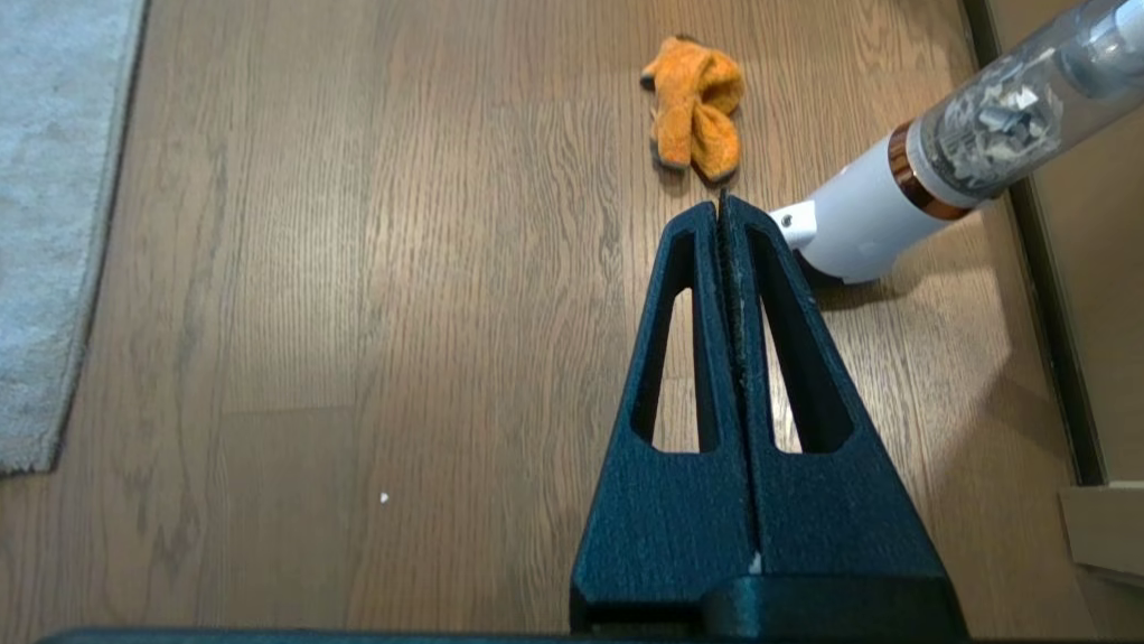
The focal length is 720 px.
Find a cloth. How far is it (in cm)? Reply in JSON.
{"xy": [695, 108], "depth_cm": 67.3}
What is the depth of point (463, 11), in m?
0.791
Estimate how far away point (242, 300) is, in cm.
69.6
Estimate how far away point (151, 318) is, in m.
0.695
